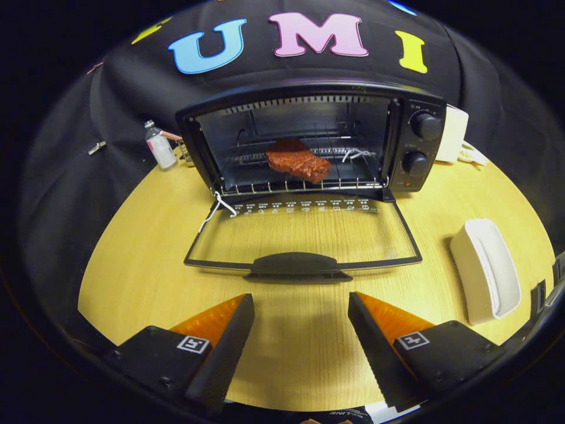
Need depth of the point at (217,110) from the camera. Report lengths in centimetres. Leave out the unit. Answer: 17.3
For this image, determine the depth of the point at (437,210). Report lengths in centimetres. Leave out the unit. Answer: 23.9
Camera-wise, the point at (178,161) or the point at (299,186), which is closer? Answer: point at (299,186)
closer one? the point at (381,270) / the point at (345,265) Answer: point at (345,265)
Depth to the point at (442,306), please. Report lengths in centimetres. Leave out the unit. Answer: 13.5
